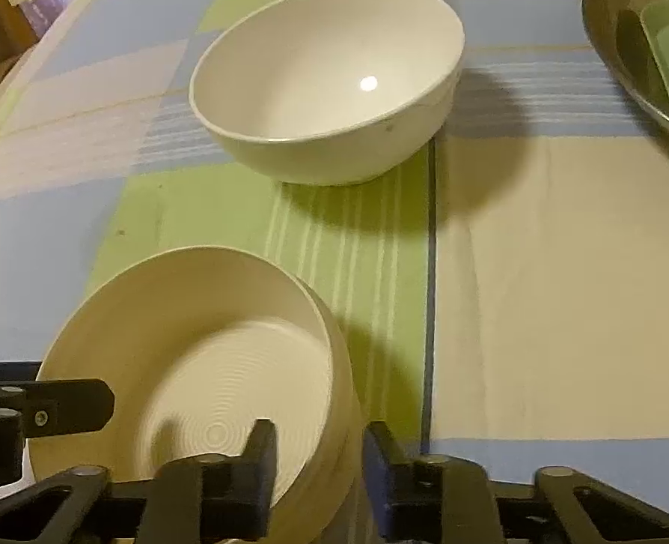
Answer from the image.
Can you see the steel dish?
yes
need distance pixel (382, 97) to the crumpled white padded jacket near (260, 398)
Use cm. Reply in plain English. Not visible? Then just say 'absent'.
absent
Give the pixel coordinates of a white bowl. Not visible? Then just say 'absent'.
(325, 81)
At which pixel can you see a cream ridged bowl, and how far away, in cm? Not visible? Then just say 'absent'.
(227, 352), 23.1 centimeters
